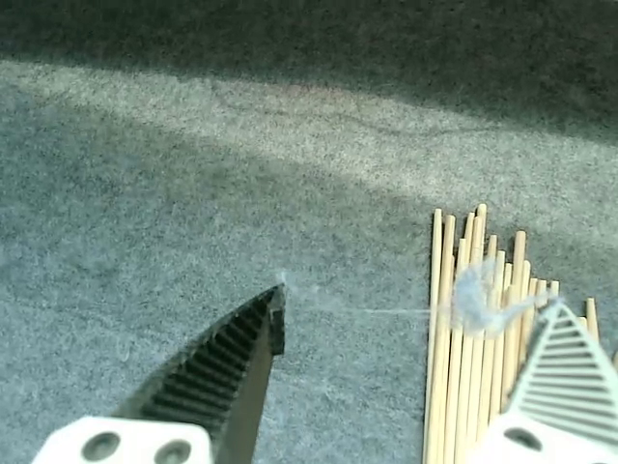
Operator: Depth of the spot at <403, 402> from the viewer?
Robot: ~24.6 cm.
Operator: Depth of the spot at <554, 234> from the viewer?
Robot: ~26.1 cm.
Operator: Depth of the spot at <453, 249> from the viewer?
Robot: ~26.2 cm.
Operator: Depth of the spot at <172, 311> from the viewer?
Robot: ~26.8 cm.
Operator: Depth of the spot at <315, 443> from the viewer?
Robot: ~24.4 cm.
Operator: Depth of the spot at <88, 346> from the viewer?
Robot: ~26.7 cm.
